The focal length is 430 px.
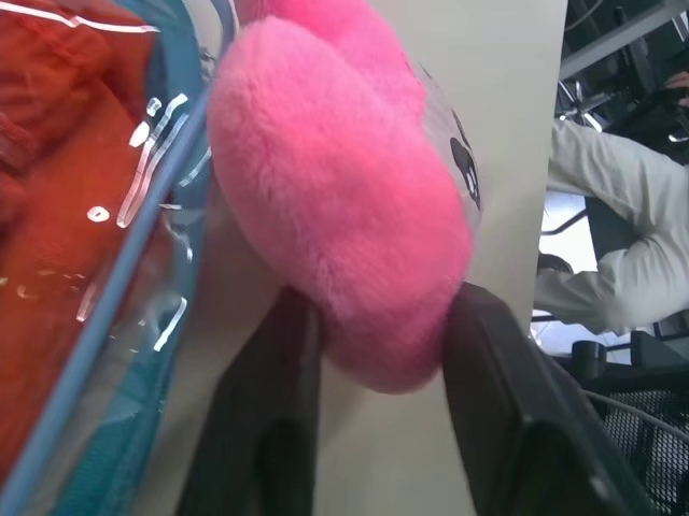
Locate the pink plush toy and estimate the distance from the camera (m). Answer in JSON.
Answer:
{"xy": [345, 205], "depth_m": 0.072}

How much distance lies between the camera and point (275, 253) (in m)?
0.08

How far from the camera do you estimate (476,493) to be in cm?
7.0

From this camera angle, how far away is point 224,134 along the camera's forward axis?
7.1 cm

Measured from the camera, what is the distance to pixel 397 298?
0.07 meters

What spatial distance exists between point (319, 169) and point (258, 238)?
17 mm

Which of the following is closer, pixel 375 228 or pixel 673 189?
pixel 375 228

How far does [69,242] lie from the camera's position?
87 mm

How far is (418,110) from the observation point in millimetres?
90

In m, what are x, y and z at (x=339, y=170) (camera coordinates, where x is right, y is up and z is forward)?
(-0.001, 0.015, 0.070)

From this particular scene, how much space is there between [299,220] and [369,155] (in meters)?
0.02

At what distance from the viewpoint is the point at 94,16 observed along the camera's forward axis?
3.93 inches

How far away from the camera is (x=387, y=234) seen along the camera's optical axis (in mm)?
73

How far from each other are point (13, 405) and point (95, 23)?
86 millimetres

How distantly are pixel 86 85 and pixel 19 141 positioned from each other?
2.0 cm

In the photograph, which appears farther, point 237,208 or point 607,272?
point 607,272

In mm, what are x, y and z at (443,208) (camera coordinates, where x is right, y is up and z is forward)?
(18, 9, 77)
